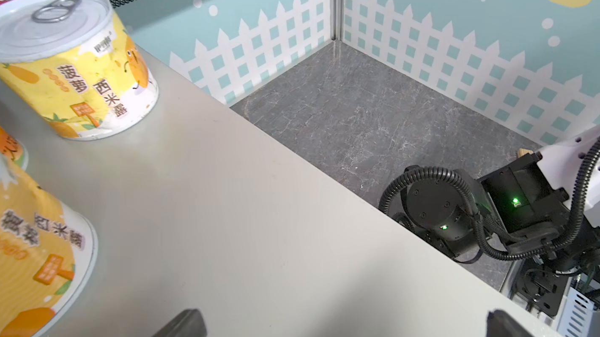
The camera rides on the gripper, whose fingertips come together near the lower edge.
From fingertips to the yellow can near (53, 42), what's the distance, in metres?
I estimate 0.21 metres.
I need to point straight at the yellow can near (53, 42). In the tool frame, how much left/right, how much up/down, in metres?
You'd move 0.16 metres left and 0.07 metres up.
